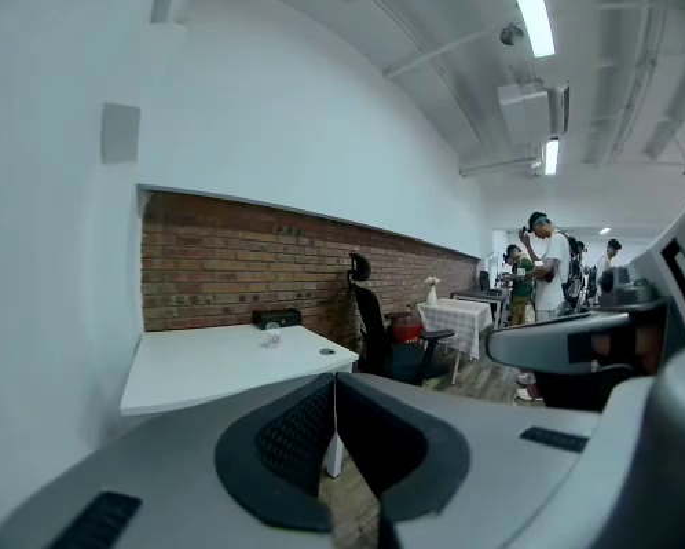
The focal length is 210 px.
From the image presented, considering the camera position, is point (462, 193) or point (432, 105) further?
point (462, 193)

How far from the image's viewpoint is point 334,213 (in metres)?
1.293

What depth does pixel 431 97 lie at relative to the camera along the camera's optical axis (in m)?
1.899

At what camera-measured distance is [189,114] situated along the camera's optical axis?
663mm

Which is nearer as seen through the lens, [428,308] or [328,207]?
[328,207]

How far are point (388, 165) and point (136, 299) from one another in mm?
1946

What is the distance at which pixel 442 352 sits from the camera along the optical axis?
8.353 ft

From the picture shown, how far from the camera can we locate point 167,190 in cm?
70.0

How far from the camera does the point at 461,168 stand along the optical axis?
3.119 metres

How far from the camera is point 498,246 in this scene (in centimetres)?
479.2

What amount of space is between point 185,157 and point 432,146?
2696 mm

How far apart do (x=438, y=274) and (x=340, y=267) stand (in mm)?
1838

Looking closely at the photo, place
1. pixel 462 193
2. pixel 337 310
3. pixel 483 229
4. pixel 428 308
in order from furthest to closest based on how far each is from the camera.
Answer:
pixel 483 229, pixel 462 193, pixel 428 308, pixel 337 310

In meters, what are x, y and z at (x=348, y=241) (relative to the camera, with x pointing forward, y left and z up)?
(1.592, -0.049, 0.255)

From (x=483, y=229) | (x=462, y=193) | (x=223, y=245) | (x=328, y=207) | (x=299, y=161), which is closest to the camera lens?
(x=223, y=245)

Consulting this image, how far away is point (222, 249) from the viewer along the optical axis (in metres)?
0.978

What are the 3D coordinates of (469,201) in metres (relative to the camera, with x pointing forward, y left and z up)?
(3.386, -2.331, 1.320)

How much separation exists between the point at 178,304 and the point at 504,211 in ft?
18.377

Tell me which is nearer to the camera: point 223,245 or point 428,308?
point 223,245

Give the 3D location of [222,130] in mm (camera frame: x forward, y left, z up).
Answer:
(782, 567, 695)

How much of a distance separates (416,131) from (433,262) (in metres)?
1.628

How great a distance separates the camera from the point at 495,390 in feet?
5.320

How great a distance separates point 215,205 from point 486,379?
2776mm
